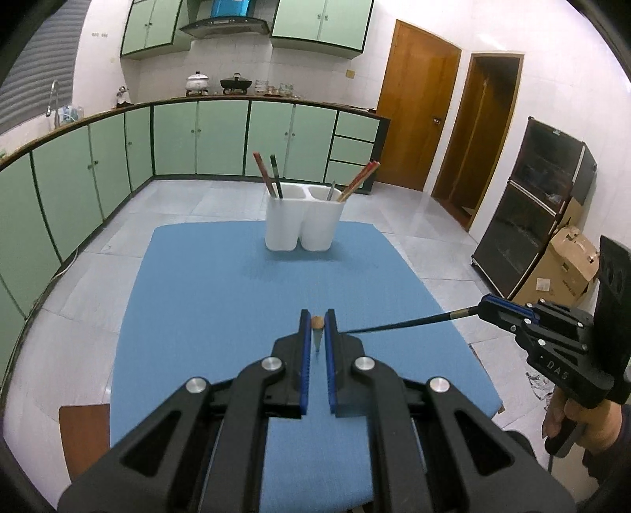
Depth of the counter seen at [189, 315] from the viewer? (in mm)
328 mm
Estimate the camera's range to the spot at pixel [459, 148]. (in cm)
237.2 cm
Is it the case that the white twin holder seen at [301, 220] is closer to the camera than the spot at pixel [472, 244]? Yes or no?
yes
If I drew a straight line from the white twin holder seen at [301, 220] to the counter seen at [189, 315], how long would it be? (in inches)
10.6 in
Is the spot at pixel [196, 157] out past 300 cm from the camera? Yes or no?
no
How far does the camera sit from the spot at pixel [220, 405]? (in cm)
6.3 cm
